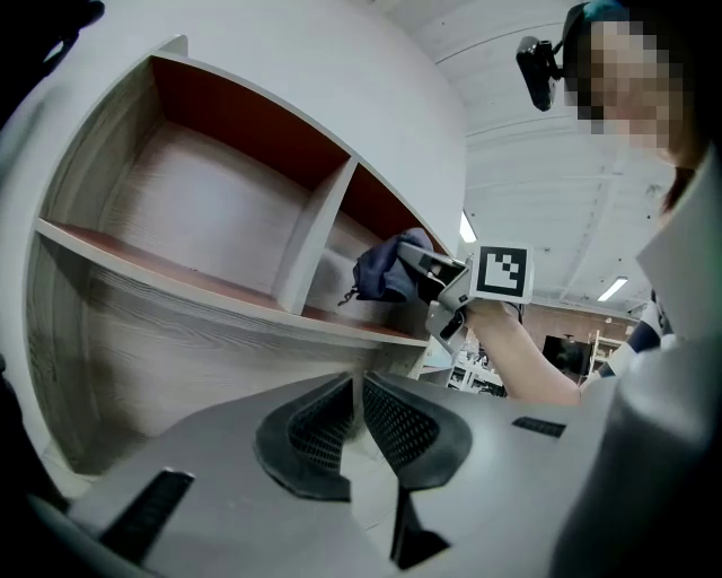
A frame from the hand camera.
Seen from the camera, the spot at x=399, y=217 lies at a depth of 28.8 cm.
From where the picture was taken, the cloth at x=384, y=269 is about 26.3 cm away.
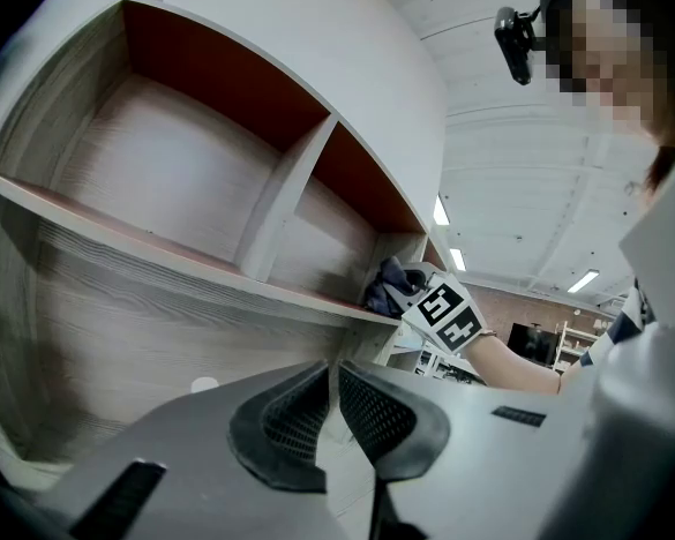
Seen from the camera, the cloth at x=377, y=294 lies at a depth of 36.0 cm.
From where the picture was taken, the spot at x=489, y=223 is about 223.8 cm away.
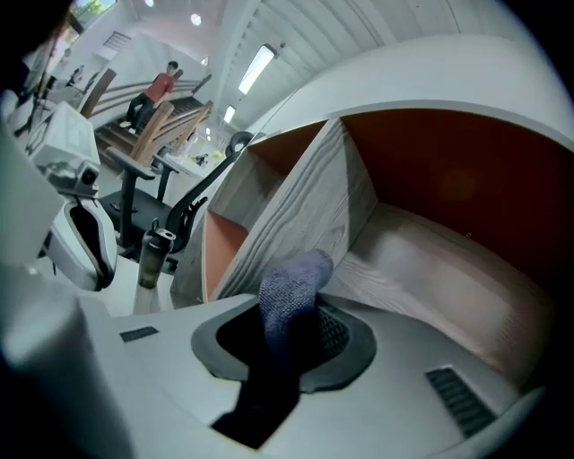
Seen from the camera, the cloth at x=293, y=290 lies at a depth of 7.3 cm.
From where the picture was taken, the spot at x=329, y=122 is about 9.4 cm away.
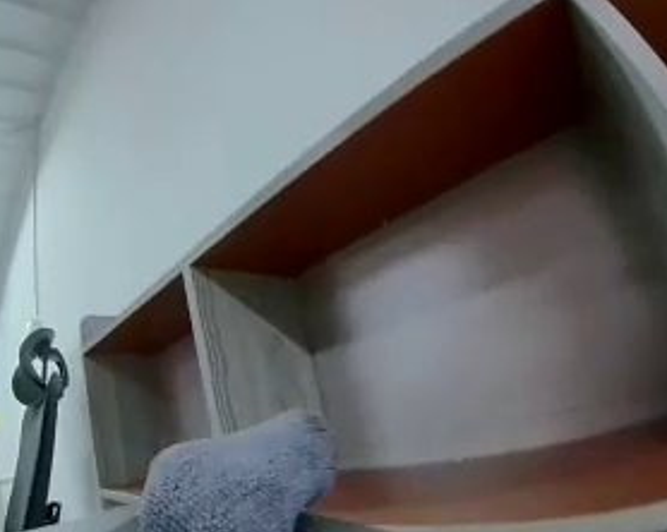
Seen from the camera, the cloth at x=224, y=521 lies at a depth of 6.4 cm.
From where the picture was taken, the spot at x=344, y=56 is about 38.0 cm away.
